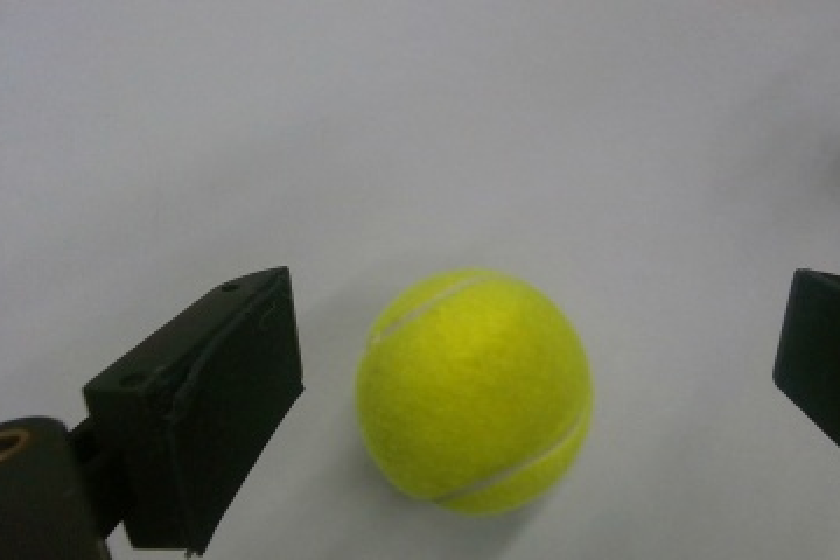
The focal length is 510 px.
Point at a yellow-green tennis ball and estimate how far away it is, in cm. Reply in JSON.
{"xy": [474, 386], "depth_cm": 11.5}
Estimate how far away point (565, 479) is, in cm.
17.2
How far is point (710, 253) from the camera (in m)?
0.234
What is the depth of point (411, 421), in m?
0.118
